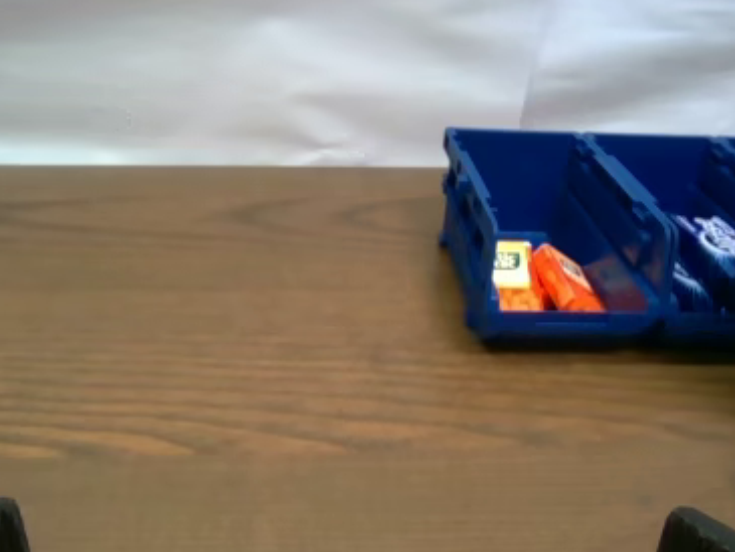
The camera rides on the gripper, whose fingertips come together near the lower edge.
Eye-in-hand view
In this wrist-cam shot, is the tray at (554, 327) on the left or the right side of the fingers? right
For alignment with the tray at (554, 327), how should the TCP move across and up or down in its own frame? 0.111 metres to the right; 0.103 metres down
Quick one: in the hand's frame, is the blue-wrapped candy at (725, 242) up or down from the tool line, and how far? 0.073 metres down
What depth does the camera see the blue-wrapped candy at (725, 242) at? 0.405 metres
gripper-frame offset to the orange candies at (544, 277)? 0.114 metres to the right; 0.091 metres down; 0.304 metres forward
